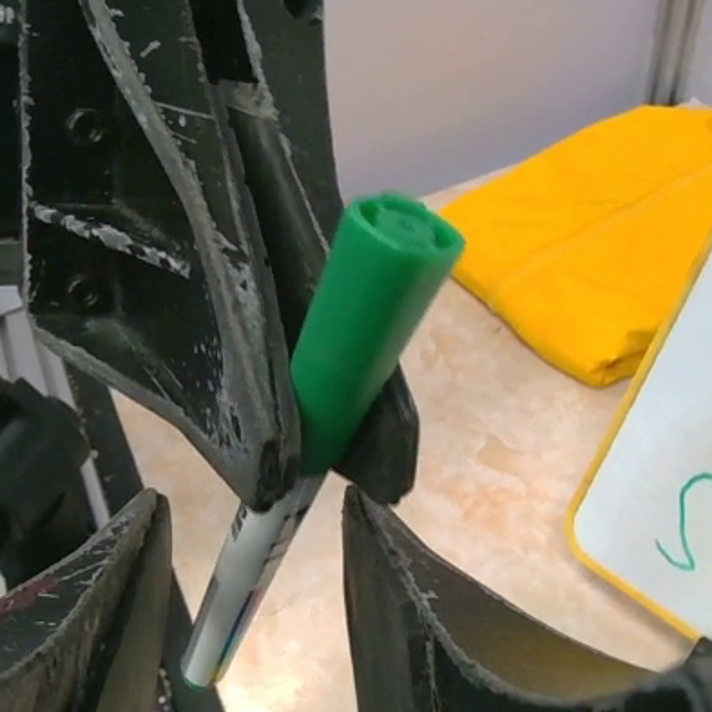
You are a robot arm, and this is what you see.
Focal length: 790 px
For my lab report, what is the width of the green cap? Tell me briefly.
0.5 inches, roughly.
Camera-to-green cap range? Tell me briefly.
Around 3.0 inches.
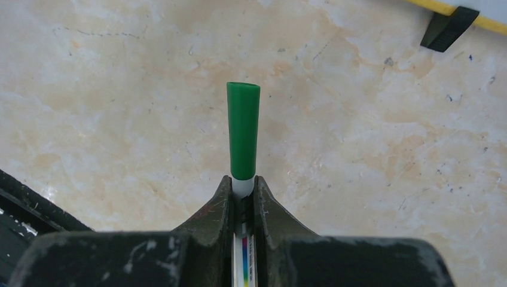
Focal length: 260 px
Camera-to-green cap range? Tell me briefly.
Around 3.6 inches.
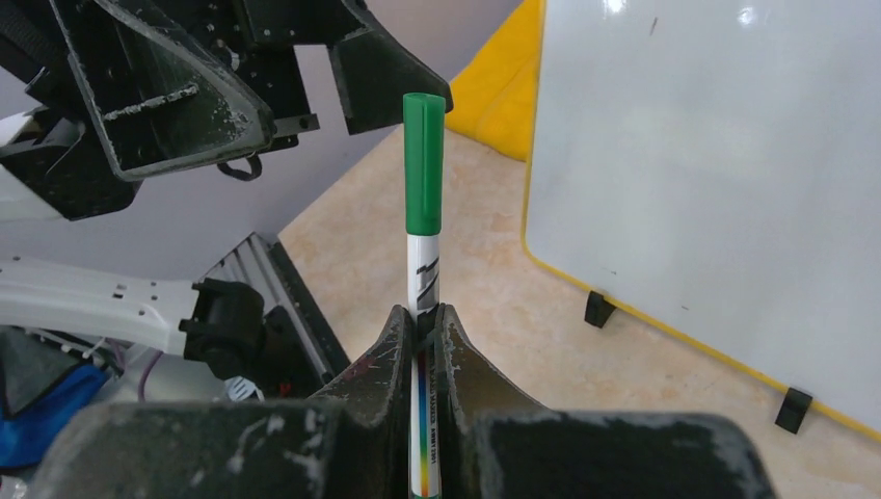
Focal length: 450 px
Camera-to-whiteboard at (704, 208) range? Tell me briefly.
Around 12.3 inches.
